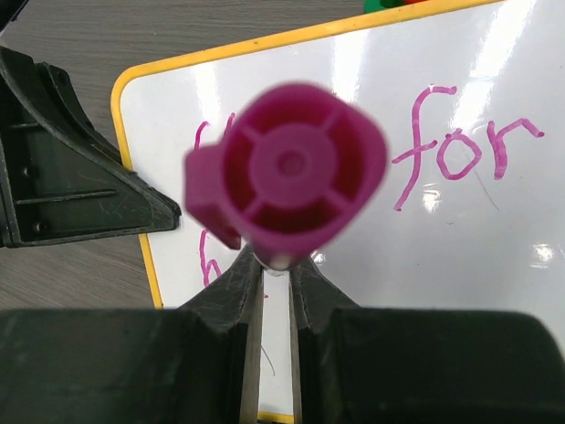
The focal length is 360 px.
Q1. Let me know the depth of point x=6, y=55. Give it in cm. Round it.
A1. roughly 18 centimetres

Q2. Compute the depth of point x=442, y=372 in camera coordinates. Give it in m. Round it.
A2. roughly 0.03 metres

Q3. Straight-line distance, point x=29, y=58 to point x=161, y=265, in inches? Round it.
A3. roughly 5 inches

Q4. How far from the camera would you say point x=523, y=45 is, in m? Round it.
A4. roughly 0.13 metres

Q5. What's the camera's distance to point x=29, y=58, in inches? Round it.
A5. roughly 8 inches

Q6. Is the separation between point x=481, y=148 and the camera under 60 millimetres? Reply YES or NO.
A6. NO

